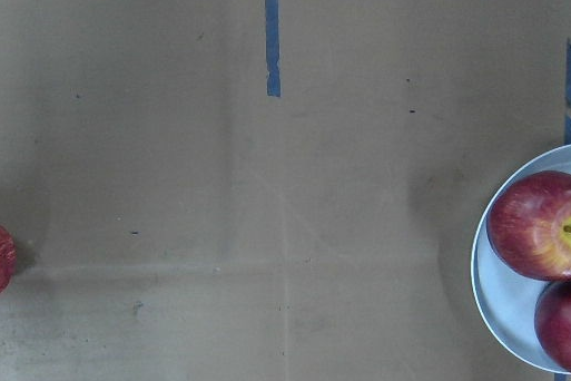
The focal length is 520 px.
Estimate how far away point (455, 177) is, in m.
0.413
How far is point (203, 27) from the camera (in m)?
0.392
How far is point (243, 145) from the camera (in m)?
0.406
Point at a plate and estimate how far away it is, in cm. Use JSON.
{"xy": [506, 296], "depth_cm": 42.0}
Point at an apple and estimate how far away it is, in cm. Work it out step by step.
Location: (545, 222)
Endpoints: (545, 171), (545, 280)
Size in the image = 280 - 171 = 109 px
Physical size ≈ 7.7 cm
Depth = focal length * physical size / size in the image = 520 * 7.7 / 109 = 36.7 cm
